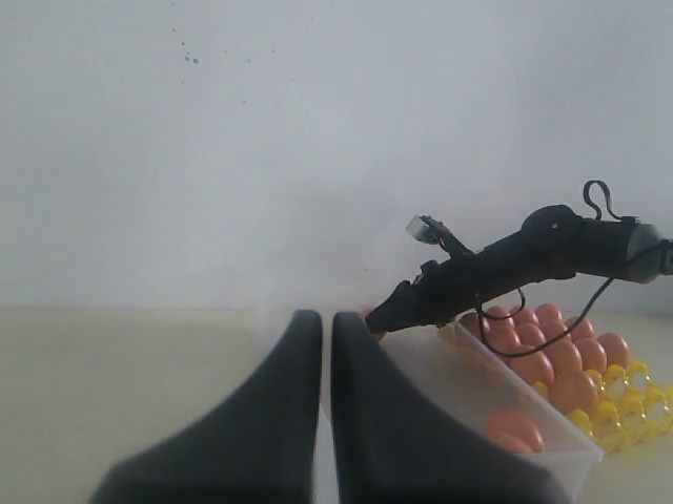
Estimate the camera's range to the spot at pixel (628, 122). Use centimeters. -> That's 76.4 cm.
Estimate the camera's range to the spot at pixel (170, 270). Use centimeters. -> That's 64.9 cm.
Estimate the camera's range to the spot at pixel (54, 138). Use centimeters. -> That's 56.5 cm.
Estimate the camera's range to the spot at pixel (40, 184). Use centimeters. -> That's 57.7 cm.
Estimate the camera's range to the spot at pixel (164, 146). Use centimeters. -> That's 59.8 cm.
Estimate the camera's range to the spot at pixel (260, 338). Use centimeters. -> That's 63.9 cm.
